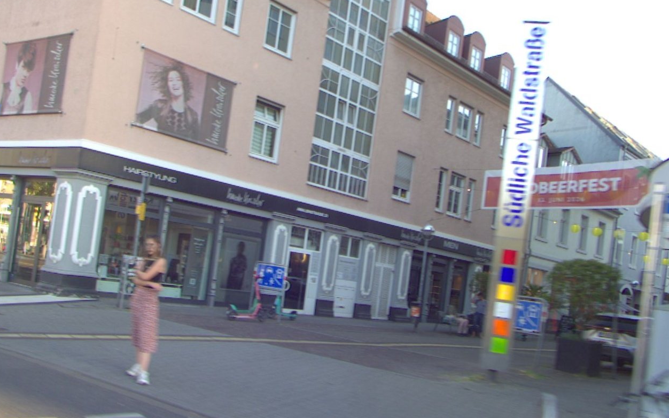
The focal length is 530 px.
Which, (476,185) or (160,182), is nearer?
(160,182)

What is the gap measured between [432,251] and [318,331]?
10.6 meters

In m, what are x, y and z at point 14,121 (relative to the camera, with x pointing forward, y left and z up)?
(14.79, 9.28, 2.45)

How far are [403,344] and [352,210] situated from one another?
7267 millimetres

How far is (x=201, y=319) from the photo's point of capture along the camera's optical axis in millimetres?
12609

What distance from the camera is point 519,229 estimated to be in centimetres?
956

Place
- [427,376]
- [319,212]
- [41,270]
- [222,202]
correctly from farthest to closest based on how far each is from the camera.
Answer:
1. [319,212]
2. [222,202]
3. [41,270]
4. [427,376]

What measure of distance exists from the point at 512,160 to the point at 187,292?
10.2m

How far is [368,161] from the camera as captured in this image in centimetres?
2092

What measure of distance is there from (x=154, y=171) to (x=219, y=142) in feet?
7.89

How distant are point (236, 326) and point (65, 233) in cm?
510

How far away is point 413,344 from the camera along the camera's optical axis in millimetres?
13904

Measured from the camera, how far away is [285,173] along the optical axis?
17883 millimetres

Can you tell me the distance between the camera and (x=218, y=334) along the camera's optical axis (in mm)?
10471

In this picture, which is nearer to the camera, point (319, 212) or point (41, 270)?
point (41, 270)

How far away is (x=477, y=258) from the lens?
2572cm

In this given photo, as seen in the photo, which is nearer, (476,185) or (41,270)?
(41,270)

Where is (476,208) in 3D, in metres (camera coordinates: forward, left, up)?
(25.81, -6.69, -0.02)

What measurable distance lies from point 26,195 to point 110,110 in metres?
5.75

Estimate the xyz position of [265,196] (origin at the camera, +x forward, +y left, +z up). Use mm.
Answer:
(17184, 2250, 388)

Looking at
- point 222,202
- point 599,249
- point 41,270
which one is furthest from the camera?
point 599,249

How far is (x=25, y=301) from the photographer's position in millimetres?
11308

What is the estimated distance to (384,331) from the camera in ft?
56.7
